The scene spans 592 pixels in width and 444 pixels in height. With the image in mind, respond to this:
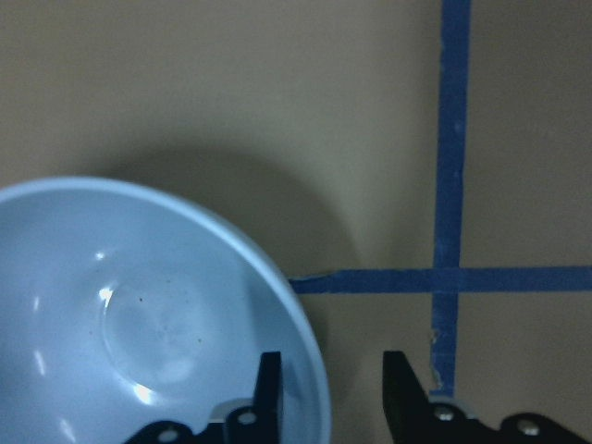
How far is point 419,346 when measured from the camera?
0.176 metres

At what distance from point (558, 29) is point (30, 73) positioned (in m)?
0.191

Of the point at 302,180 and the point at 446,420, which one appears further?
the point at 302,180

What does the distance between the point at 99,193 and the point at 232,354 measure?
0.083 m

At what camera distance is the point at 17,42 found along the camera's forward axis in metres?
0.160

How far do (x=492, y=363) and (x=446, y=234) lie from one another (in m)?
0.057

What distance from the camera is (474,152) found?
0.523 feet

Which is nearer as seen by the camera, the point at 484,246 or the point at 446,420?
the point at 446,420

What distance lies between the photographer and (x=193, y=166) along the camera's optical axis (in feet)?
0.548

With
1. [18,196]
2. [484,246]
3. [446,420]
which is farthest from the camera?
[484,246]

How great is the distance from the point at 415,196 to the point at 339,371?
0.259 ft

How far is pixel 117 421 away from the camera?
0.183m

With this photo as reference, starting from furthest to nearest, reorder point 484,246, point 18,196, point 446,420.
point 484,246
point 18,196
point 446,420

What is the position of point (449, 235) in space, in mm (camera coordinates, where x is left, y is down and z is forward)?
(-56, 6, 167)

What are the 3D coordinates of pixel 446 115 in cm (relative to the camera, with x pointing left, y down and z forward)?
(-5.2, -3.8, 15.7)

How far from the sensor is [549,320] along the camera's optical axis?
17.0 cm

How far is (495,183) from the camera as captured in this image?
0.527 feet

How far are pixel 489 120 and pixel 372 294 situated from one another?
7.9 cm

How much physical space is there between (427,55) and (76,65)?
0.423 feet

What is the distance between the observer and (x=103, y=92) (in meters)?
0.163

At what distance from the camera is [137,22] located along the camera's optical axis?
0.156m

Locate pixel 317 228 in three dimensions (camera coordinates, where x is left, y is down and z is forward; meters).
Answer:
(-0.005, 0.003, 0.169)

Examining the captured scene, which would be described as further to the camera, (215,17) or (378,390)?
(378,390)
